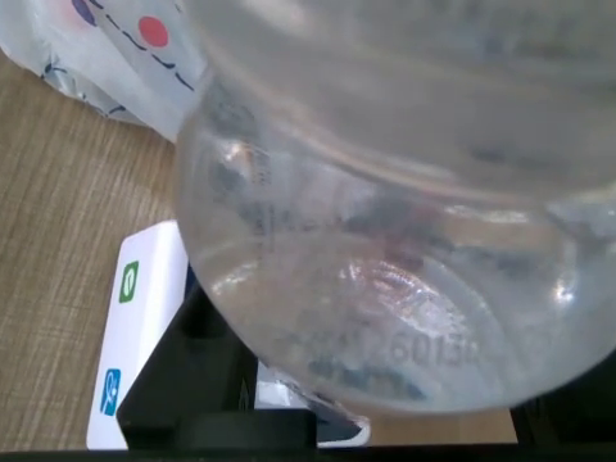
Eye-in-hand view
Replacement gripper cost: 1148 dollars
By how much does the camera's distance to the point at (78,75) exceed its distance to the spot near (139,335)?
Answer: 2.9 centimetres.
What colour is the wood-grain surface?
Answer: brown
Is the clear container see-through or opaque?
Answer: see-through
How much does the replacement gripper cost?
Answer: The replacement gripper costs 1148 dollars.
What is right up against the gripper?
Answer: a clear plastic container
